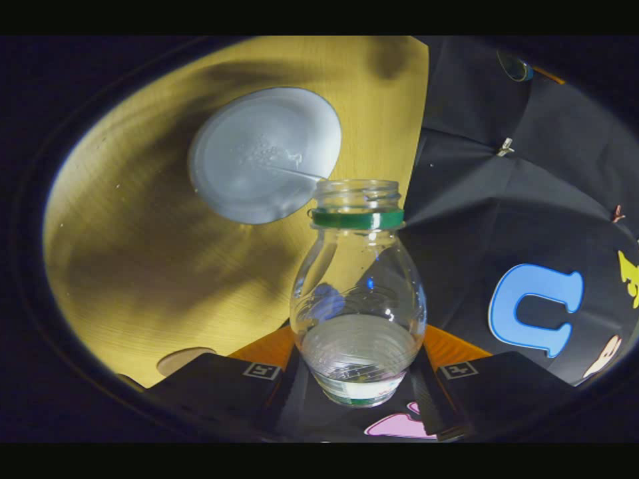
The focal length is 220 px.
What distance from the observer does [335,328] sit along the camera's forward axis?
8.3 cm

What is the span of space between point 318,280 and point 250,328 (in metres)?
0.19

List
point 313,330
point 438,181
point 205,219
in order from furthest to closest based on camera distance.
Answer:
point 438,181 → point 205,219 → point 313,330

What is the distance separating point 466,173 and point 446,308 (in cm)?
41.0

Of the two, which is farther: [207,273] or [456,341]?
[207,273]

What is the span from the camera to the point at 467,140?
16.17 inches

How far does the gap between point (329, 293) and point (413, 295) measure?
0.115ft

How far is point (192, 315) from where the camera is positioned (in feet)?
0.50

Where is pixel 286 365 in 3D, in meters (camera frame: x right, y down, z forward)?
(-0.018, 0.066, 0.086)

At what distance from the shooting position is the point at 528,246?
1.296ft

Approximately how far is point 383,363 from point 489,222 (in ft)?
1.96

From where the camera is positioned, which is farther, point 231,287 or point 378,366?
point 231,287

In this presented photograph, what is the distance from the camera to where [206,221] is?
0.453 ft

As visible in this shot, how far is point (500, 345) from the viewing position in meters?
0.33

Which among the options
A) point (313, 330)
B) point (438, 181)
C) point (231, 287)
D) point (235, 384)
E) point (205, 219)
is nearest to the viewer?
point (235, 384)

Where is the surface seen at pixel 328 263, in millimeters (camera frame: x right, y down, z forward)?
(4, 10, 85)

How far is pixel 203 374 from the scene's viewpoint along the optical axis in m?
0.07

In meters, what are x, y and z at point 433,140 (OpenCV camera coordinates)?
(0.272, -0.296, 0.447)

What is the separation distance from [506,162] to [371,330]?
640 millimetres

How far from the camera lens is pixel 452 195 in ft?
1.59

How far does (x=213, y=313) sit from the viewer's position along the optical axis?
171 millimetres

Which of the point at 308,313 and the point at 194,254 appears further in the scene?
the point at 194,254

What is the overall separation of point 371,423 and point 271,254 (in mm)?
466
